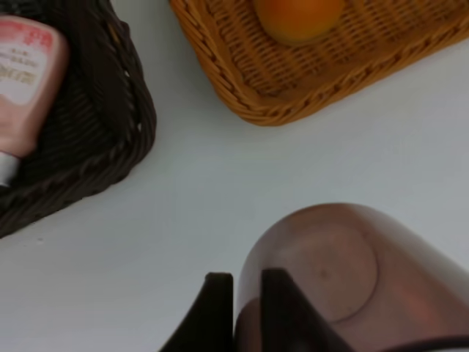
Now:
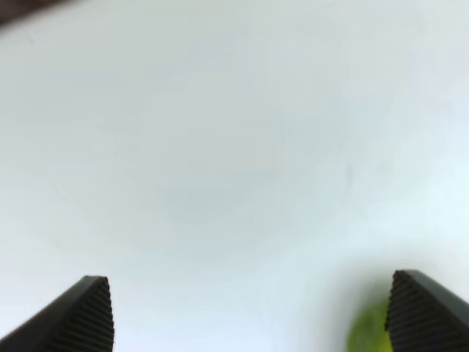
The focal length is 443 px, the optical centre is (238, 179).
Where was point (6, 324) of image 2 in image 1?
out of view
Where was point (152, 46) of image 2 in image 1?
[78, 258]
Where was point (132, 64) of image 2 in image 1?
[62, 272]
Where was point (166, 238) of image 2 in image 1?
out of view
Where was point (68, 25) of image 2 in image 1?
[16, 243]
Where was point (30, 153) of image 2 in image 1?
out of view
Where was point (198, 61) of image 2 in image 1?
[112, 269]
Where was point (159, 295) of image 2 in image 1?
out of view
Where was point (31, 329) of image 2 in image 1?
on the gripper
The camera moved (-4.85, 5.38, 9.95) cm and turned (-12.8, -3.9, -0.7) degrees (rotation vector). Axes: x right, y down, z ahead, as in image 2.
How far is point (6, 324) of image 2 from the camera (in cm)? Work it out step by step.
In image 1: out of view, so can't triangulate
Estimated depth: about 25.0 cm
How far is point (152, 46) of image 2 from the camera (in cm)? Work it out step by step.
In image 1: (78, 258)
Lens distortion: small
Corrected for the turn = (78, 258) rotated by (12.8, 3.9, 0.7) degrees = (113, 156)
Shift in y = 156 - 46 = 110 px
Pixels from centre = 156 - 179 = -23 px
Depth = (focal length * move down - pixels from centre * move ahead) / shift = (443 * 5.38 - (-23) * 9.95) / 110 = (2383.34 - (-228.85)) / 110 = 2612.19 / 110 = 23.7 cm
